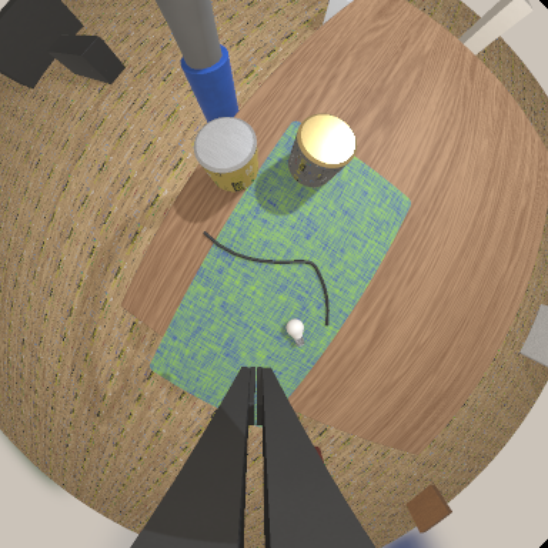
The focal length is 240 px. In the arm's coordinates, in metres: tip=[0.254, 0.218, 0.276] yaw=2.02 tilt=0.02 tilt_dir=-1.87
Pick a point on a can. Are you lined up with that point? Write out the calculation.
Can: pixel (227, 153)
Spot straight below the gripper: (260, 280)
Offset right in the picture ≈ -0.039 m
Offset up in the picture ≈ 0.159 m
Picture right, in the arm's axes = (cos(yaw), sin(yaw)) = (cos(2.02), sin(2.02)) = (-0.434, 0.901)
Picture up, in the arm's axes = (-sin(yaw), cos(yaw)) = (-0.901, -0.434)
Move = offset right × picture right + offset up × picture up = -0.039 × (-0.434, 0.901) + 0.159 × (-0.901, -0.434) = (-0.126, -0.104) m
Target = tip + move = (0.254, 0.218) + (-0.126, -0.104) = (0.128, 0.114) m
Distance to move = √((-0.126)² + (-0.104)²) = 0.163 m
Lined up (within 0.02 m)? 0.163 ≥ 0.02, so no
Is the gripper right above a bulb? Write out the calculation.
Bulb: pixel (296, 331)
Spot straight below the gripper: (260, 280)
Offset right in the picture ≈ 0.056 m
Offset up in the picture ≈ -0.073 m
Picture right, in the arm's axes = (cos(yaw), sin(yaw)) = (cos(2.02), sin(2.02)) = (-0.434, 0.901)
Picture up, in the arm's axes = (-sin(yaw), cos(yaw)) = (-0.901, -0.434)
Move = offset right × picture right + offset up × picture up = 0.056 × (-0.434, 0.901) + (-0.073) × (-0.901, -0.434) = (0.041, 0.082) m
Target = tip + move = (0.254, 0.218) + (0.041, 0.082) = (0.295, 0.300) m
Distance to move = √(0.041² + 0.082²) = 0.092 m
Lined up (within 0.02 m)? 0.092 ≥ 0.02, so no
